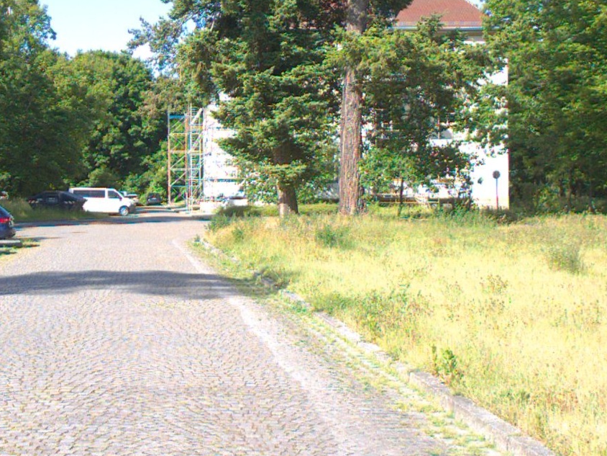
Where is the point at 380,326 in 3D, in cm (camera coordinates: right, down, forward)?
(79, 98, 1228)

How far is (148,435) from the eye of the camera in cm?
752

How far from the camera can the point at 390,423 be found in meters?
8.46

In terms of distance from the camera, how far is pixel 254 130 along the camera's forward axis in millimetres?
44200

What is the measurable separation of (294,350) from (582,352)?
9.20ft

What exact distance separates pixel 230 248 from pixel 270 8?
15.9 metres

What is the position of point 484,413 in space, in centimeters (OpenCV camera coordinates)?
(125, 123, 835)

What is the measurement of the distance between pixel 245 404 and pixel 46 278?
13.3 m

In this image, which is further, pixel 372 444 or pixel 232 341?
pixel 232 341

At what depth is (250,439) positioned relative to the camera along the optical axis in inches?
299

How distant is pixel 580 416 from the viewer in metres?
7.91

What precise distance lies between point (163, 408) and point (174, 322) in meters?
5.61

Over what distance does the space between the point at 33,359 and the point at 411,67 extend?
99.4 feet

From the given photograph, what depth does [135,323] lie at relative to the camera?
13.9m

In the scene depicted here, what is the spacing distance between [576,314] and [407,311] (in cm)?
230

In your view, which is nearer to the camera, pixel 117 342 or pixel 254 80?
pixel 117 342

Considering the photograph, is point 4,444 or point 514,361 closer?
point 4,444

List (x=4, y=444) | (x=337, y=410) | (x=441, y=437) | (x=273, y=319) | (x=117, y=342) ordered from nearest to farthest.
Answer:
1. (x=4, y=444)
2. (x=441, y=437)
3. (x=337, y=410)
4. (x=117, y=342)
5. (x=273, y=319)

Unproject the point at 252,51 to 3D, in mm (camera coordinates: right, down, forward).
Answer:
(-1961, -6424, 44254)

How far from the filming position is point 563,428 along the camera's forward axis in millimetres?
7441

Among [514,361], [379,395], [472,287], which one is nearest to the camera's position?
[379,395]

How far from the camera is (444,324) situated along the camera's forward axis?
41.5ft

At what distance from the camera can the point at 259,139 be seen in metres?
43.7
